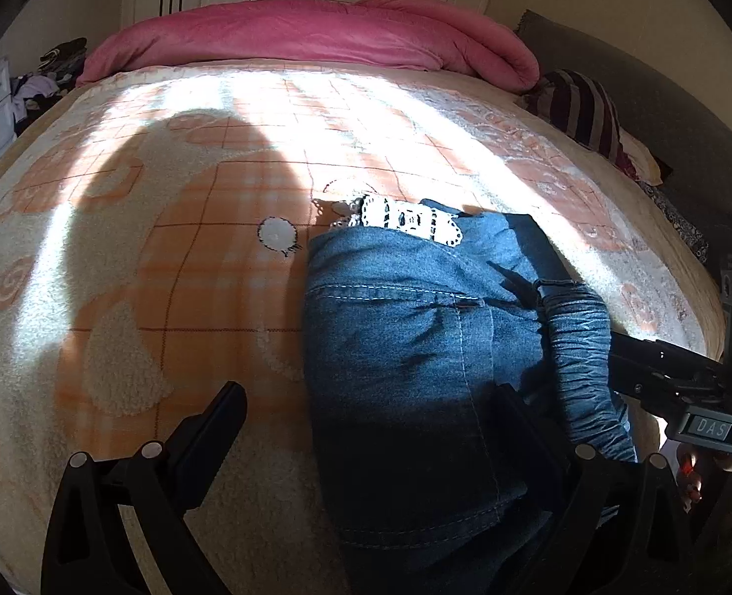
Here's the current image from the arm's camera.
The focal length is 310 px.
1. Distance of the striped pillow at x=584, y=106 from the lens? A rough figure will do. Answer in a sentence.
Its depth is about 688 millimetres.
2. What is the depth value of the spot at x=483, y=280? A rough figure will do. Tell me briefly.
144 millimetres, roughly.
3. Does the spot at x=195, y=121 or the fleecy orange-and-white blanket at x=183, y=284 sit farther from the camera? Answer in a sentence.
It would be the spot at x=195, y=121.
4. Compute the depth of the spot at x=372, y=409 in camera coordinates. A rough figure will do. Answer in a sentence.
Its depth is about 96 millimetres.
